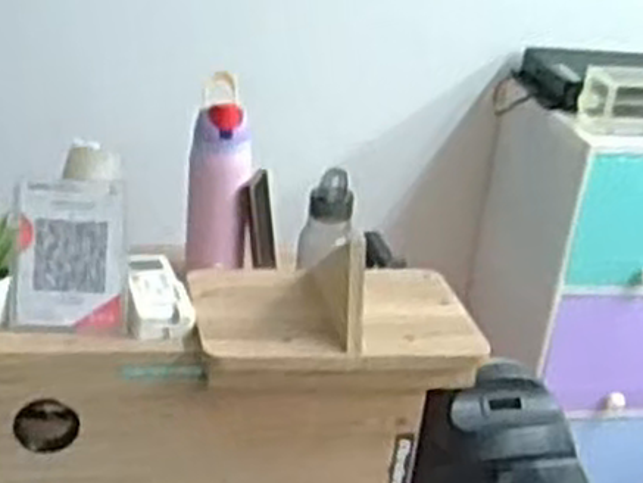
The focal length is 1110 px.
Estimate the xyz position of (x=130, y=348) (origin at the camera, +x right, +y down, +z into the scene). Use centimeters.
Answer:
(-20.2, 11.3, 114.9)

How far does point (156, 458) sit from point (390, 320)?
0.297 m

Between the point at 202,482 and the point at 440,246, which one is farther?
the point at 440,246

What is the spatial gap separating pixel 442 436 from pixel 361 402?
233mm

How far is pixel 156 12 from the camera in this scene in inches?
103.15

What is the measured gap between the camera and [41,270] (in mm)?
1146

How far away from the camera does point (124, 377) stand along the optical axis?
3.772 ft

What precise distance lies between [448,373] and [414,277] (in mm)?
127

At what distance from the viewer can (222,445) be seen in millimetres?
1214

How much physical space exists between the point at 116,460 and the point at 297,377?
0.721 feet

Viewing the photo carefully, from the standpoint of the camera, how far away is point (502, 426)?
4.727 ft

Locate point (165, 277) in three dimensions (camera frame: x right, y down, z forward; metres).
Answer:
(-0.177, 0.042, 1.237)

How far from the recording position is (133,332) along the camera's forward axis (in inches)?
45.21

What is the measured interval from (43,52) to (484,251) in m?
1.118

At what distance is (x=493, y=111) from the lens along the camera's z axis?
97.96 inches

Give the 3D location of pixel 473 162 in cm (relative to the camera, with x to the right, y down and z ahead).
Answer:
(33.6, -17.3, 257.0)

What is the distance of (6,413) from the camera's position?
1147mm

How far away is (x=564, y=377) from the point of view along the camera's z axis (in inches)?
94.14

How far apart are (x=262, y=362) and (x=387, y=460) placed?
0.226 m
